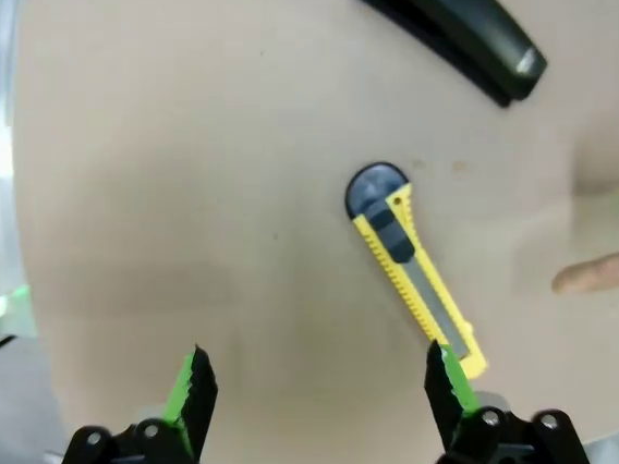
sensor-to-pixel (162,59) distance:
21 centimeters
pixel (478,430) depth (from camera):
9 centimeters
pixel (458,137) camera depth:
21 centimeters
